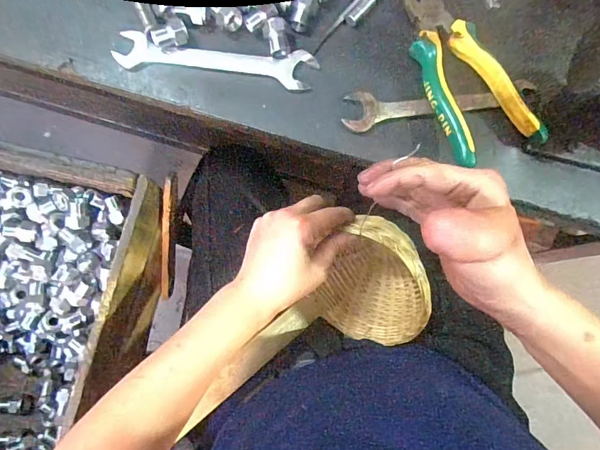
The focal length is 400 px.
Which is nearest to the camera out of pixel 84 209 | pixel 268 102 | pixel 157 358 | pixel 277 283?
pixel 157 358

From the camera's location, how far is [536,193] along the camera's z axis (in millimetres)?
375

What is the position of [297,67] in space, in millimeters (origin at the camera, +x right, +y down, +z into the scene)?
(-3, -144, 369)

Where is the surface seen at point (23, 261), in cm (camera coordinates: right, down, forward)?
(-30.1, 4.0, 43.9)

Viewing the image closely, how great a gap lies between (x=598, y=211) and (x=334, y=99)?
0.26m

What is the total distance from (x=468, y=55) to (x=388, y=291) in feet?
0.86

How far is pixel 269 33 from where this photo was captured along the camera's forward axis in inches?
14.29

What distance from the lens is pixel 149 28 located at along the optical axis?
1.195 ft

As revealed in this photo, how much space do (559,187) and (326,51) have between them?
9.77 inches

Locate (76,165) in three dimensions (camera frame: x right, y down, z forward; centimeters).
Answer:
(-22.6, -6.1, 40.9)

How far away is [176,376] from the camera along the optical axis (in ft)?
0.95

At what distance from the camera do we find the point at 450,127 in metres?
0.34

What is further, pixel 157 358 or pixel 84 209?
pixel 84 209

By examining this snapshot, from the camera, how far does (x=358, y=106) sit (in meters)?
0.37

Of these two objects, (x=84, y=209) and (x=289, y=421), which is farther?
(x=84, y=209)

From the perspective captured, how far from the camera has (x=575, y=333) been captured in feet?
0.80

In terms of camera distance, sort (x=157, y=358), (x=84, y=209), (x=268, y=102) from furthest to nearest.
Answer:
(x=84, y=209) > (x=268, y=102) > (x=157, y=358)

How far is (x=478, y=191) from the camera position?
0.837 feet

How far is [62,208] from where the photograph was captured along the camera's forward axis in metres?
0.43

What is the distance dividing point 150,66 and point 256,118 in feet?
0.36

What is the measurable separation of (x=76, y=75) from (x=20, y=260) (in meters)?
0.21

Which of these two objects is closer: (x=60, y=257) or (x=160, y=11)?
(x=160, y=11)

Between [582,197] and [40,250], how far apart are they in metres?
0.55
